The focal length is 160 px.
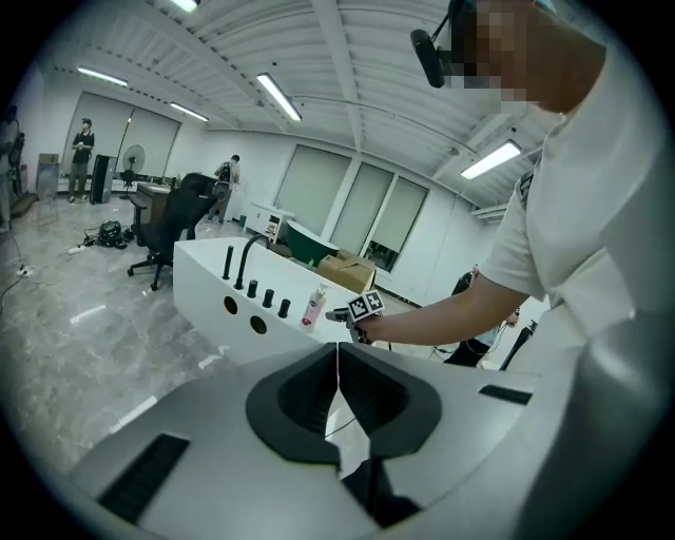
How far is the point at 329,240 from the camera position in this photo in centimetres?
376.4

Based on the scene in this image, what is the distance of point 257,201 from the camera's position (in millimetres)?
3758

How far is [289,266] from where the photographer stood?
51.12 inches

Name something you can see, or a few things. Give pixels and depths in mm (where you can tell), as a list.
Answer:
- office chair (174, 217)
- bottle (314, 308): 639 mm

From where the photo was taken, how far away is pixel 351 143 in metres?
2.935

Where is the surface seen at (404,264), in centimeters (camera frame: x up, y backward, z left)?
(10.5, -342.1, -150.6)

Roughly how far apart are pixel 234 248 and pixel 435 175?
3.494 metres

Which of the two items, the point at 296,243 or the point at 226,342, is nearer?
the point at 226,342

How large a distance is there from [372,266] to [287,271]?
61.33 inches

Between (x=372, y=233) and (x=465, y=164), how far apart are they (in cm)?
226.9

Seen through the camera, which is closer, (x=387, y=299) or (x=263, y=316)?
(x=263, y=316)

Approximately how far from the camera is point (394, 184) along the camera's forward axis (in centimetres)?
316.1

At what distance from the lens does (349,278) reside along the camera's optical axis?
2.159 metres

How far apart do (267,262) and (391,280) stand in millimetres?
2980

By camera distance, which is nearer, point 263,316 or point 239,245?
point 263,316

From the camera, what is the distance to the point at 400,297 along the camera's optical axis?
139.19 inches

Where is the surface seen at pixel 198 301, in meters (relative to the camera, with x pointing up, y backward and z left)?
(-0.212, -0.839, 0.907)

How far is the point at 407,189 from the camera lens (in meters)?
3.150
